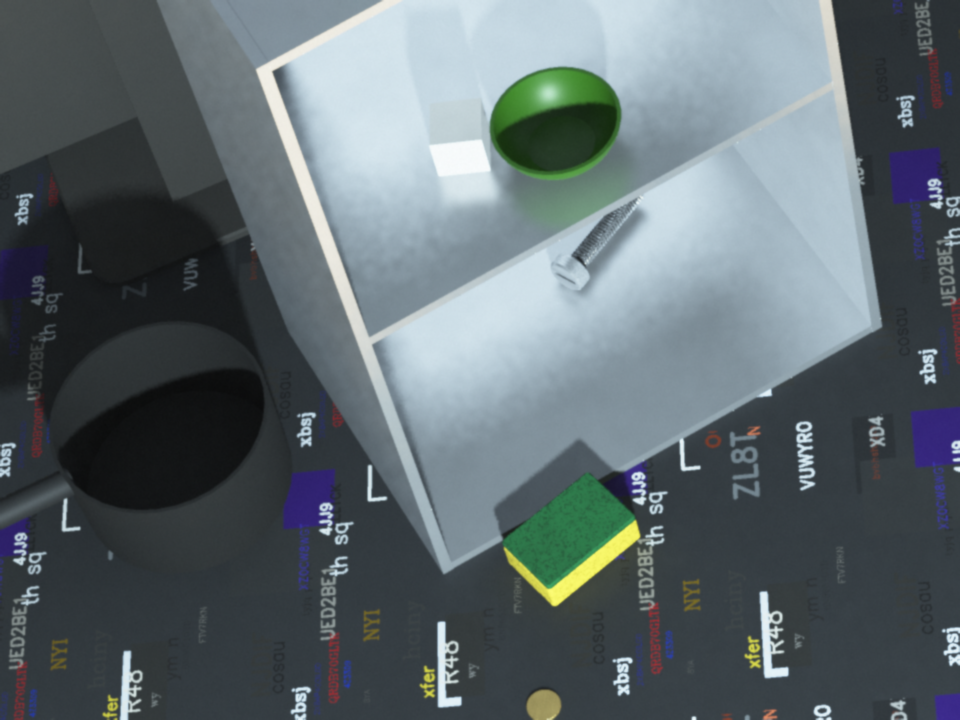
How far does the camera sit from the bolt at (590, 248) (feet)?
9.6 feet.
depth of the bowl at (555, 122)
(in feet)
8.6 feet.
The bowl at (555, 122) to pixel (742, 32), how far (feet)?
0.5 feet.
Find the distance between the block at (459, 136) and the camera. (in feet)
8.5 feet.
